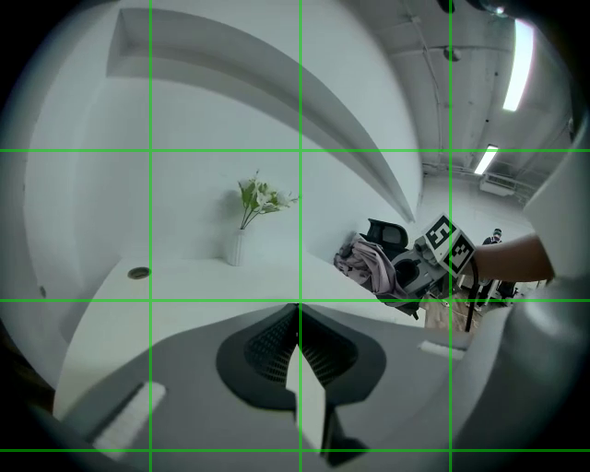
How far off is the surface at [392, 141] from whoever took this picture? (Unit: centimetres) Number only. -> 88.5
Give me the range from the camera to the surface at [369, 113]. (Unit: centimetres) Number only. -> 58.9
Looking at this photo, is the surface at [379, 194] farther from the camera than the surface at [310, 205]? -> Yes
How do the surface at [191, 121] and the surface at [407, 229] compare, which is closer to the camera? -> surface at [191, 121]
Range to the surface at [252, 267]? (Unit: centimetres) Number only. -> 45.9
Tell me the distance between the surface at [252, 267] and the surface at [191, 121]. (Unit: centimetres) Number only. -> 51.9
